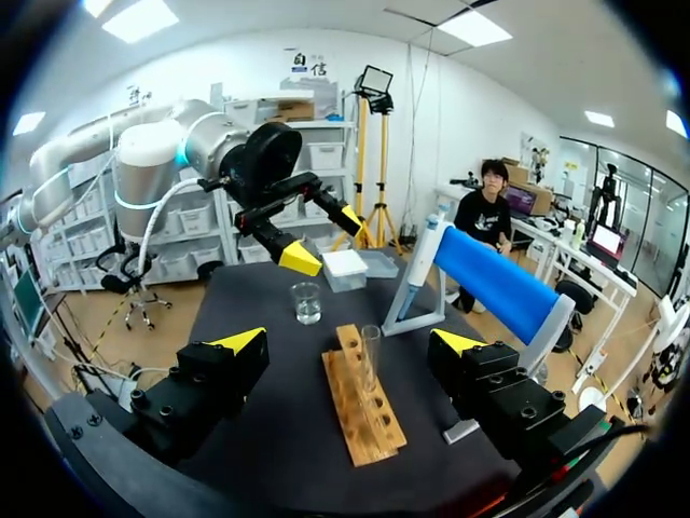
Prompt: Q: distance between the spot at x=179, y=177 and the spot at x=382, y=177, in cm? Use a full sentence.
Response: The distance of the spot at x=179, y=177 from the spot at x=382, y=177 is about 185.5 cm.

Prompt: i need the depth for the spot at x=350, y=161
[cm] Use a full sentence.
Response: The range from the camera to the spot at x=350, y=161 is 204.5 cm.

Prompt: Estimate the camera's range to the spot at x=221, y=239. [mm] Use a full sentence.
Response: The spot at x=221, y=239 appears at a camera distance of 1775 mm.

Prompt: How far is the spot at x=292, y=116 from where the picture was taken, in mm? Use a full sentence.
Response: The distance between the lens and the spot at x=292, y=116 is 1717 mm.

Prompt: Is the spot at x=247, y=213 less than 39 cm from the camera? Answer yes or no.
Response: yes

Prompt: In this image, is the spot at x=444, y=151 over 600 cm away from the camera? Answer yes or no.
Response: no

